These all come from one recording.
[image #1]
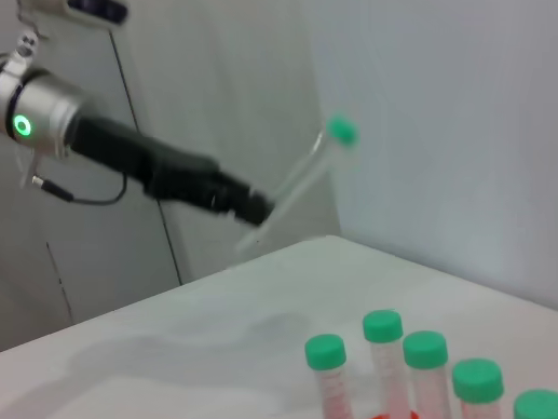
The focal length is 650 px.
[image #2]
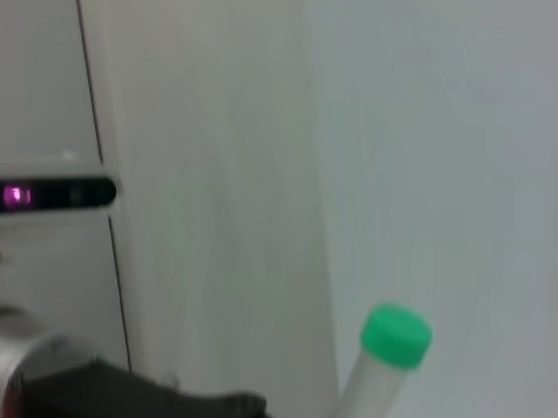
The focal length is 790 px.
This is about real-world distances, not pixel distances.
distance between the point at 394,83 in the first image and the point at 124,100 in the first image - 101.1 cm
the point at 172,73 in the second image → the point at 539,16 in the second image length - 76.5 cm
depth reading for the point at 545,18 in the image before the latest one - 50.1 cm
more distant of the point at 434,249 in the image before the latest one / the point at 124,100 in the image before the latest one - the point at 124,100 in the image before the latest one
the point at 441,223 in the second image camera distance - 66.1 cm
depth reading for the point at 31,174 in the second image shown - 34.5 cm
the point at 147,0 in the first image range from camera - 134.6 cm
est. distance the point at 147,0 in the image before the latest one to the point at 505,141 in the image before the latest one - 97.3 cm
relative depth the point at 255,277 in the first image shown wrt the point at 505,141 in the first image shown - 22.7 cm
